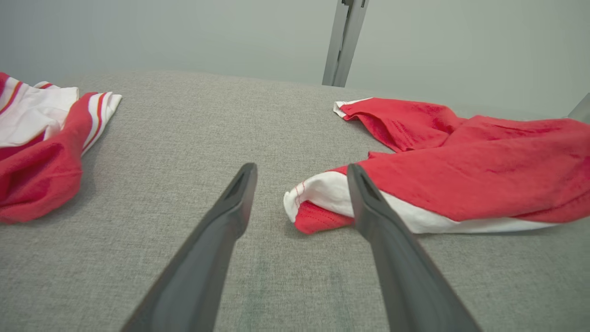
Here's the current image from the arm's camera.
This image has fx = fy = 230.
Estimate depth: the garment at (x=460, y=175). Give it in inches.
7.1 in

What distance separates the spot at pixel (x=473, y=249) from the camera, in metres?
0.175 m

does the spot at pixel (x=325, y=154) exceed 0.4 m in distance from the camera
no

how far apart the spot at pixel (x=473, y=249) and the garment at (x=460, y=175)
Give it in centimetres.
5.9 cm

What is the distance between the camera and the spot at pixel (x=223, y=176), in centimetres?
19.8 cm

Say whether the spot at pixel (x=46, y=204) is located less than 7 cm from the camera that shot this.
no

